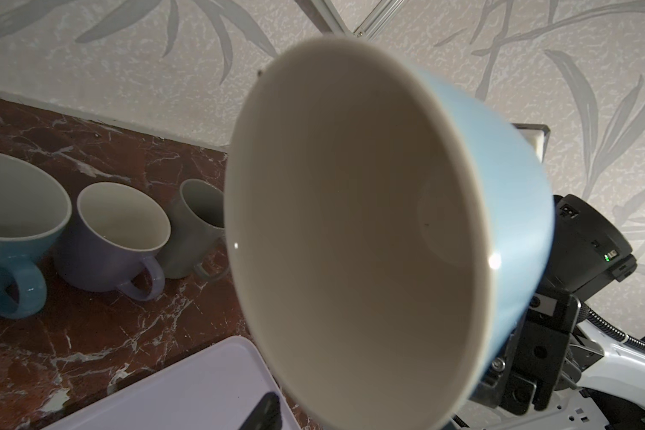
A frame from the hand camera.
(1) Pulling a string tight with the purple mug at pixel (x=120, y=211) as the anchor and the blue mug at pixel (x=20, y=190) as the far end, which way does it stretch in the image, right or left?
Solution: left
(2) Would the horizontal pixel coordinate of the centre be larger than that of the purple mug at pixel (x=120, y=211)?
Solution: yes
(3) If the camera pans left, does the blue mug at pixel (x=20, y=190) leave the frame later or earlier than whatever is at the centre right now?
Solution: later
